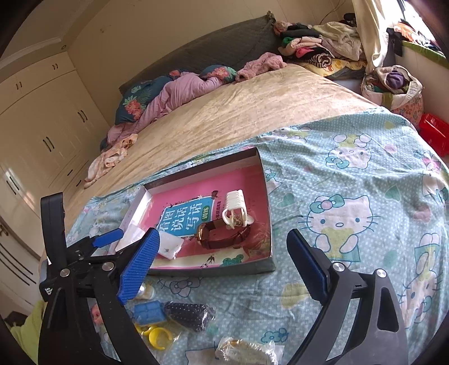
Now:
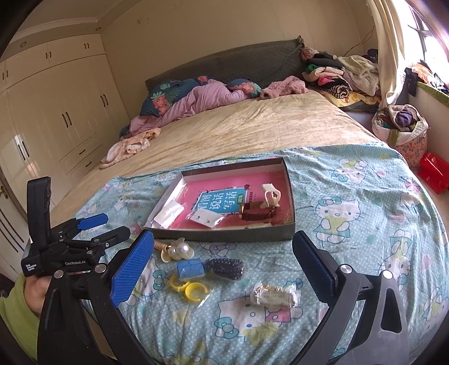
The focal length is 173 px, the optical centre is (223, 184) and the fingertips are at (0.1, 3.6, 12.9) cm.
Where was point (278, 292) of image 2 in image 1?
[252, 349]
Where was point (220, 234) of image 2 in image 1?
[180, 269]
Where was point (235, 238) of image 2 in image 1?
[198, 272]
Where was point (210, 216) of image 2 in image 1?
[169, 242]
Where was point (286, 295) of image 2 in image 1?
[262, 354]
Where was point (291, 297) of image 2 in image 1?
[268, 358]
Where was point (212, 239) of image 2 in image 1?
[173, 273]
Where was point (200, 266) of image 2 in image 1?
[158, 312]
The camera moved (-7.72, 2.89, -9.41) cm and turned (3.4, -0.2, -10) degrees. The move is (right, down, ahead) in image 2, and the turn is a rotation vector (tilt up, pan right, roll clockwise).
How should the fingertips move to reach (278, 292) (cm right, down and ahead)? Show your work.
In image 1: (252, 349)
Lens distortion: too large to triangulate
Depth by eye: about 19.4 cm
Right of the camera: about 7.7 cm
Down from the camera: about 14.7 cm
From the fingertips = (right, down, depth) - fingertips = (7.7, 14.7, 19.4) - (0.1, 3.6, 12.9) = (7.6, 11.1, 6.5) cm
Between the fingers? no
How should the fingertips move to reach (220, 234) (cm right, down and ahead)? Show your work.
In image 1: (180, 269)
Lens distortion: too large to triangulate
Depth by eye: about 28.6 cm
Right of the camera: about -0.4 cm
Down from the camera: about 8.5 cm
From the fingertips = (right, down, depth) - fingertips = (-0.4, 8.5, 28.6) - (0.1, 3.6, 12.9) = (-0.5, 4.9, 15.7) cm
Between the fingers? no
